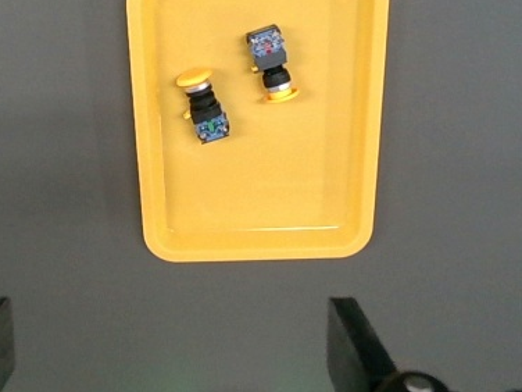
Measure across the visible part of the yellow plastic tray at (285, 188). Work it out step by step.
True size ≈ 26.4 cm
Edge pixels: (134, 116), (380, 109)
Apparent size = sqrt((380 - 134)^2 + (116 - 109)^2) = 246 px
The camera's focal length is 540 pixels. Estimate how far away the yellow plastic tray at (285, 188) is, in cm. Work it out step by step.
Distance from the camera = focal length * true size / apparent size = 540 * 26.4 / 246 = 58.0 cm
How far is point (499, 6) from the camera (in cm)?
56.6
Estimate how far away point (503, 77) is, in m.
0.589
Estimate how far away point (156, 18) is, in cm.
57.2
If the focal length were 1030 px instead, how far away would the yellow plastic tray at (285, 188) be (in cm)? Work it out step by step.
Distance from the camera = focal length * true size / apparent size = 1030 * 26.4 / 246 = 110.5 cm
